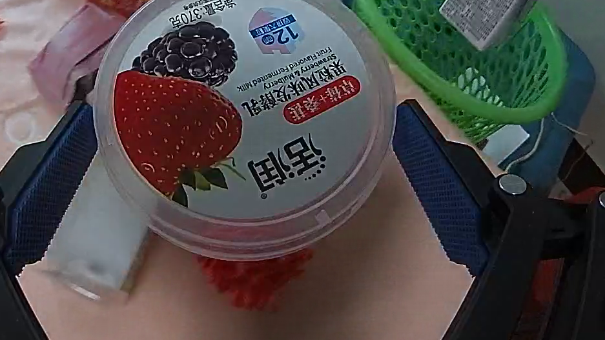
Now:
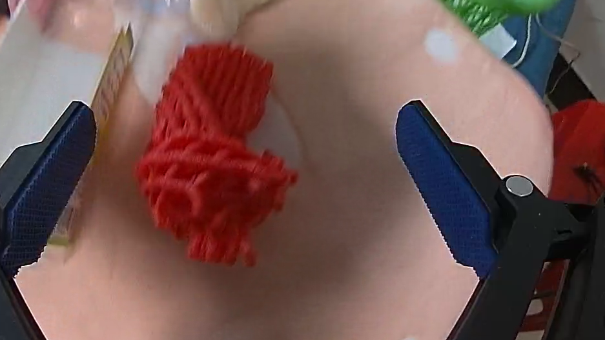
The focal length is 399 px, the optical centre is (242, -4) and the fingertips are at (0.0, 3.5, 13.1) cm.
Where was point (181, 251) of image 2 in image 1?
[220, 301]
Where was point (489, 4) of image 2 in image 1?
[487, 117]
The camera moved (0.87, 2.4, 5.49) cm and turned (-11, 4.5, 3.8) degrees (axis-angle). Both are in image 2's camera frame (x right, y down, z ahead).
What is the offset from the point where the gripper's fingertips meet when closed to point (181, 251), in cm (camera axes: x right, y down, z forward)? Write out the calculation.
Match in image 1: (220, 301)
Lens distortion: too large to triangulate
Depth ≈ 14.3 cm
Right of the camera ≈ -2.6 cm
Down from the camera ≈ 10.8 cm
From the fingertips = (right, down, depth) − fingertips = (-2.6, 10.8, 14.3) − (0.0, 3.5, 13.1) = (-2.6, 7.3, 1.2) cm
Would the fingertips close on that exact spot? no
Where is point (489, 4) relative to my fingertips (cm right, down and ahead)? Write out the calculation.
Match in image 1: (487, 117)
Lens distortion: too large to triangulate
Depth ≈ 22.8 cm
Right of the camera ≈ 16.5 cm
Down from the camera ≈ 0.6 cm
From the fingertips = (right, down, depth) − fingertips = (16.5, 0.6, 22.8) − (0.0, 3.5, 13.1) = (16.5, -2.9, 9.7) cm
Would the fingertips close on that exact spot? no
